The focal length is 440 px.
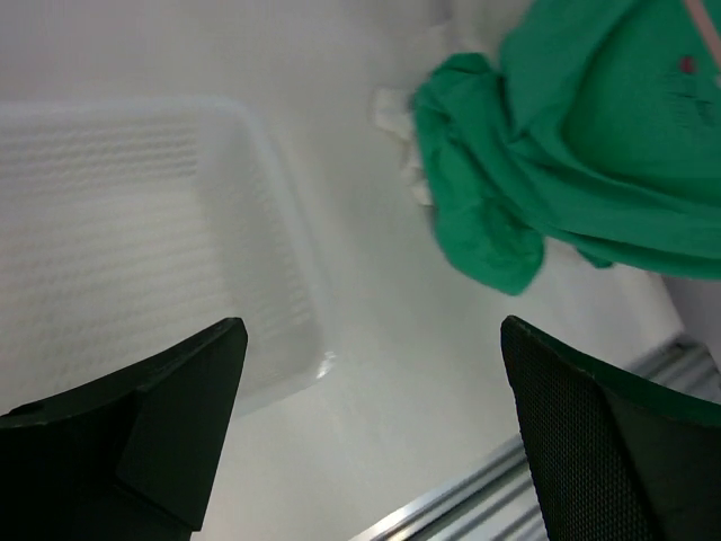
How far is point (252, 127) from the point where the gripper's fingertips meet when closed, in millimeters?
303

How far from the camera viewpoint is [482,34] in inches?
24.64

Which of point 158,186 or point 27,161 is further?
point 158,186

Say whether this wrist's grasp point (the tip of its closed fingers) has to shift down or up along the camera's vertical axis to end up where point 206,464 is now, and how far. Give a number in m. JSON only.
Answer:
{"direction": "down", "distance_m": 0.033}

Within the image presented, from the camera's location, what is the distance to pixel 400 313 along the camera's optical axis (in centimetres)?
51.5

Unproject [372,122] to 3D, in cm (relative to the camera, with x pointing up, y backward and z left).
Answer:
(19.5, -57.6, -0.8)

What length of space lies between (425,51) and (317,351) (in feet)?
1.64

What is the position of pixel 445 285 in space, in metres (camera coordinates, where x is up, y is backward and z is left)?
(-0.018, -0.554, -0.100)

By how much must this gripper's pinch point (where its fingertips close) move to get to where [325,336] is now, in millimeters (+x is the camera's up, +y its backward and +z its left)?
(-35, -217, 35)

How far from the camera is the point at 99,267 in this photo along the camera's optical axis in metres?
0.39

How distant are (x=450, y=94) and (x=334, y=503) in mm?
483

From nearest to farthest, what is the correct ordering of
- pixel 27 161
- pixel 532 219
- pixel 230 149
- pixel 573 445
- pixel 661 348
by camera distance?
pixel 573 445 < pixel 27 161 < pixel 230 149 < pixel 532 219 < pixel 661 348

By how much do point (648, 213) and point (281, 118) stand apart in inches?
15.78

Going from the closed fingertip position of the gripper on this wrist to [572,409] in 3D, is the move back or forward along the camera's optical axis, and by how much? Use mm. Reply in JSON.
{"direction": "back", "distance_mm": 55}

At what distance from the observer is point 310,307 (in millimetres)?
379

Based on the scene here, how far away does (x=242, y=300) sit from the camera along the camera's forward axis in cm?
43.8

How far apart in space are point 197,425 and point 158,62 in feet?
1.59

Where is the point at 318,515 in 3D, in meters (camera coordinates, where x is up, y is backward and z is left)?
(-0.233, -0.416, 0.046)

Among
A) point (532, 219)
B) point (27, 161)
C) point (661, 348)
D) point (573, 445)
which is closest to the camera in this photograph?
point (573, 445)

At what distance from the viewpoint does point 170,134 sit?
0.38m

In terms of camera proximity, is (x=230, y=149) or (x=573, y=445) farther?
(x=230, y=149)

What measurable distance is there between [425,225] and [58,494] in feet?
1.72

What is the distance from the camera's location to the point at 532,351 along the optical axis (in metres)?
0.12

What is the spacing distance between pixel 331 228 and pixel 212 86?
20.8 centimetres

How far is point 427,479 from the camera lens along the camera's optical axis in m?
0.47

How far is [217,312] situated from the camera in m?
0.42

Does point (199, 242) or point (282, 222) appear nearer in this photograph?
point (282, 222)
